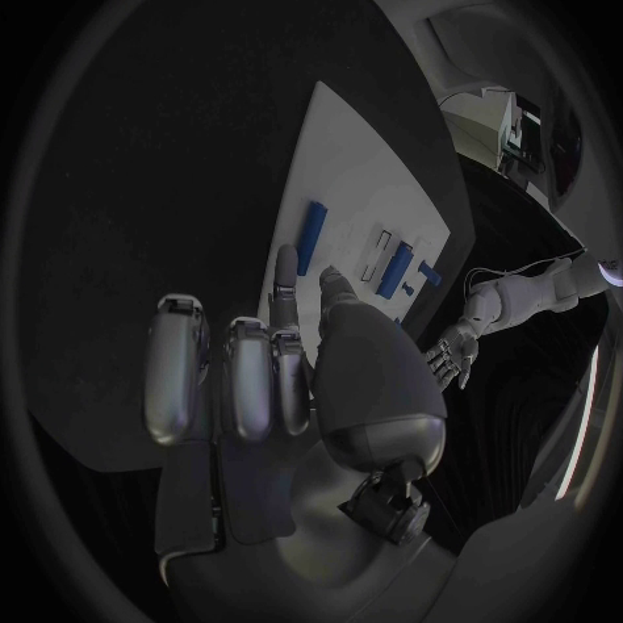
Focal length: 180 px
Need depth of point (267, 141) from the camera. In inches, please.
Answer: 3.7
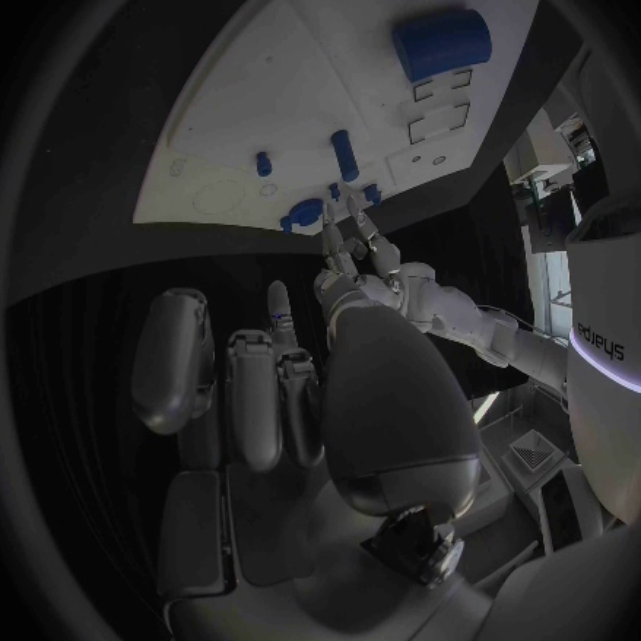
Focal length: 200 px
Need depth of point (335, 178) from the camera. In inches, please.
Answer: 9.9
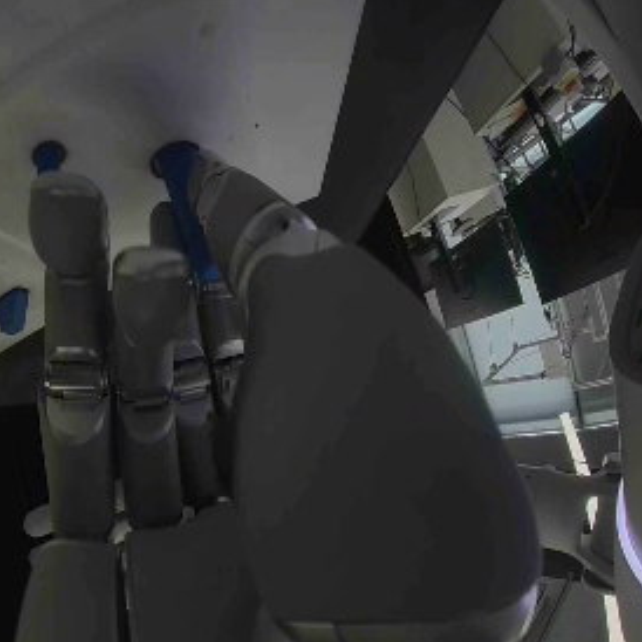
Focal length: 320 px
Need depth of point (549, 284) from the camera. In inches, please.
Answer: 38.6
